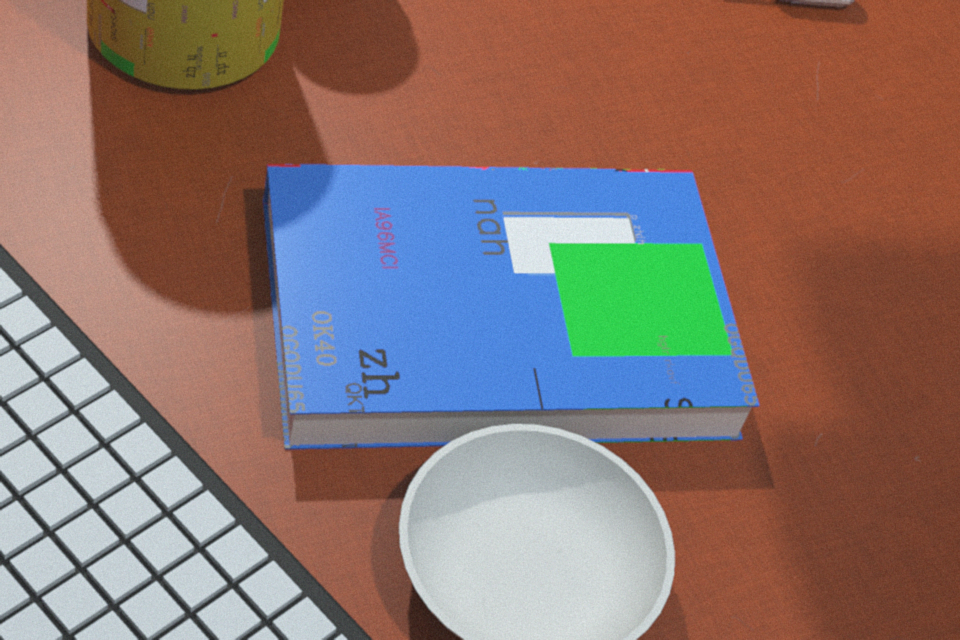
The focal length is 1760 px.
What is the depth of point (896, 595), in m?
0.70
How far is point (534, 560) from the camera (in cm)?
67.4
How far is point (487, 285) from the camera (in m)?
0.73
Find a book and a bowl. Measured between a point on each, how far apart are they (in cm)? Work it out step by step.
Book: at (498, 305), depth ≈ 72.3 cm
Bowl: at (536, 538), depth ≈ 68.1 cm
Difference across the image ≈ 9.1 cm
Depth difference = 72.3 - 68.1 = 4.2 cm
Total distance = √(difference across the image² + depth difference²) = √(9.1² + 4.2²) = 10.0 cm
